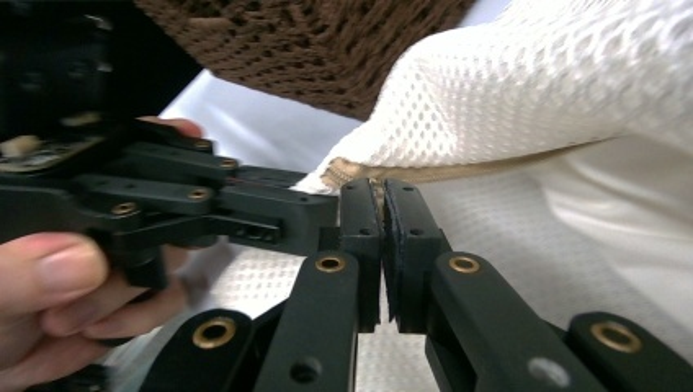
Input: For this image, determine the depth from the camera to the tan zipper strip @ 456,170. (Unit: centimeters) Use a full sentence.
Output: The tan zipper strip @ 456,170 has a depth from the camera of 11.8 cm.
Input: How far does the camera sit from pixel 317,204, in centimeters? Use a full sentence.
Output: The estimated depth of pixel 317,204 from the camera is 12.1 cm.
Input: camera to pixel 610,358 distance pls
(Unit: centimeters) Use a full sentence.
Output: Seen from the camera, pixel 610,358 lies at a depth of 5.0 cm.
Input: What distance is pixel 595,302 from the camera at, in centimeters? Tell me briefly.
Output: Pixel 595,302 lies at roughly 10.9 cm from the camera.
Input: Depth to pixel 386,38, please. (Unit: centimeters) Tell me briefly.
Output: The camera is separated from pixel 386,38 by 17.8 cm.
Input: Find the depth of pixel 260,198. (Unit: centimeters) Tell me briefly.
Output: The z-distance from the camera to pixel 260,198 is 11.9 cm.
